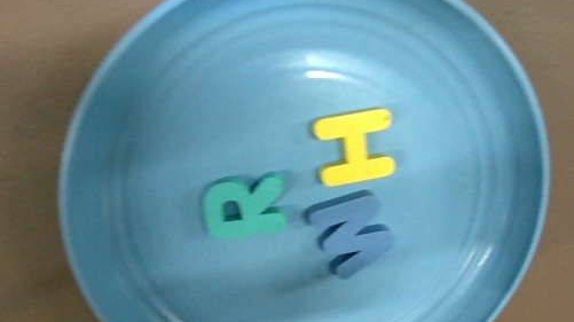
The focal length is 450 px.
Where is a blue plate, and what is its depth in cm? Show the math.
Position in the image: (130, 308)
Endpoints: (59, 184), (549, 184)
Span in pixels = 549 - 59 = 490 px
Actual span: about 19.3 cm
Distance = focal length * actual span / span in pixels = 450 * 19.3 / 490 = 17.7 cm
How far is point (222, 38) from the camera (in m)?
0.17
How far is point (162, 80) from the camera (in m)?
0.17
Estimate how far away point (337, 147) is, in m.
0.19
